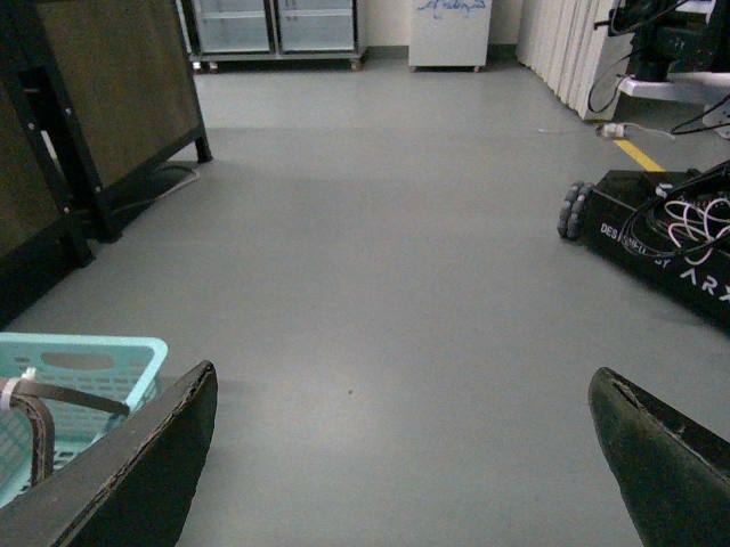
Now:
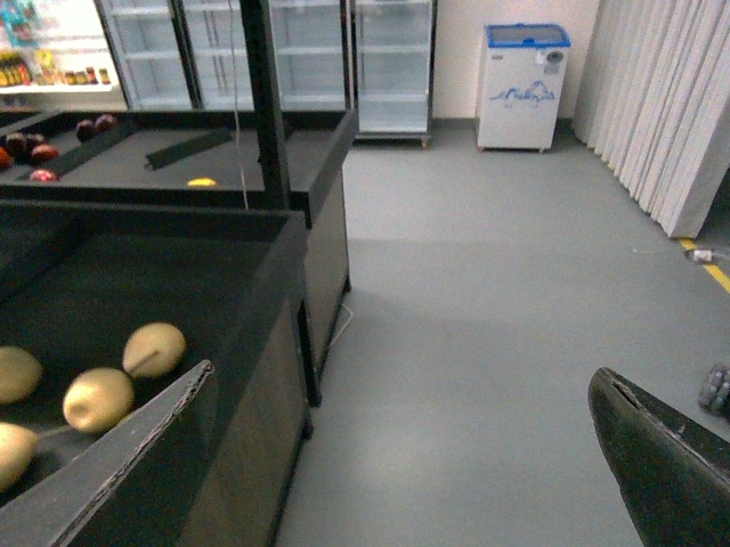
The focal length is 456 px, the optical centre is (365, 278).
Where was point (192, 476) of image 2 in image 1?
on the gripper
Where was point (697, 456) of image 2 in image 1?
on the gripper
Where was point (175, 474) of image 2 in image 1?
on the gripper
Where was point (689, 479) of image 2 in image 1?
on the gripper
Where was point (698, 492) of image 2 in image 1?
on the gripper
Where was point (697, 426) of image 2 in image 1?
on the gripper
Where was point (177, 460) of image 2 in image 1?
on the gripper
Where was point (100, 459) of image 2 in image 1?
on the gripper
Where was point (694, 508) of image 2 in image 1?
on the gripper
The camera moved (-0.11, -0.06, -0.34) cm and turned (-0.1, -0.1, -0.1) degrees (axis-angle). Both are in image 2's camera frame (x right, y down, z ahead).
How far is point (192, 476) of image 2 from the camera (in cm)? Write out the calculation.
Same point in image 1: it moves with the camera, so can't triangulate
Depth by eye: about 8.8 cm
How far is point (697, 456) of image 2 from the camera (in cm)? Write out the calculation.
Same point in image 1: it moves with the camera, so can't triangulate
Depth by eye: about 7.1 cm
